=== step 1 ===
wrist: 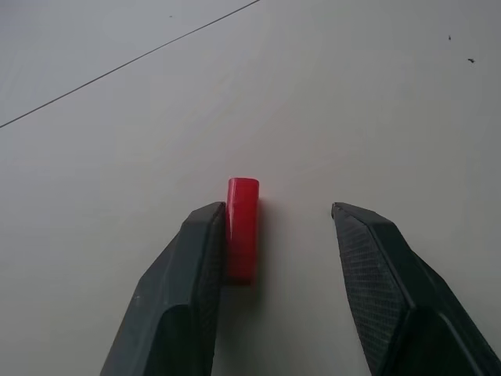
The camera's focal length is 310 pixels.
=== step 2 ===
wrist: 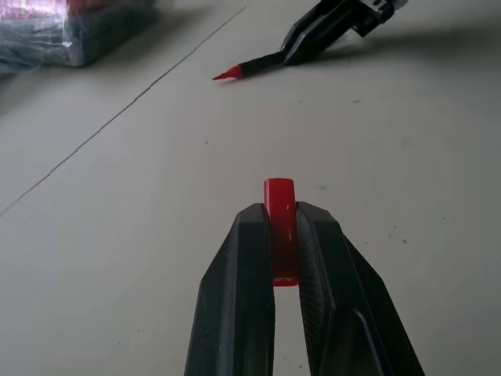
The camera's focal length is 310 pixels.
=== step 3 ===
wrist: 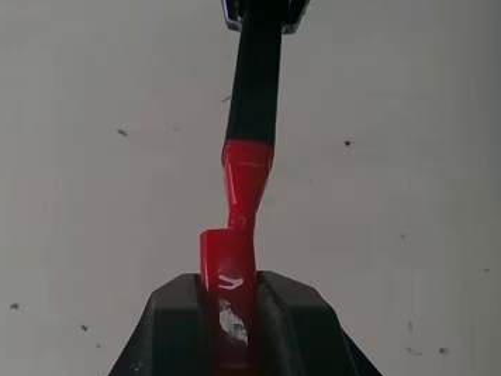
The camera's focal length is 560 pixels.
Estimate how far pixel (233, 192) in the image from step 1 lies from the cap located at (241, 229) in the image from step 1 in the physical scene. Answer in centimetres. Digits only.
1.3

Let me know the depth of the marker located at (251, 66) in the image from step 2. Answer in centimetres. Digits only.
27.4

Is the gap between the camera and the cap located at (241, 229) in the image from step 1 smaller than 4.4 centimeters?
no

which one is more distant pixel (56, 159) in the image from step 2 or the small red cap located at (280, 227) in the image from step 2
pixel (56, 159) in the image from step 2

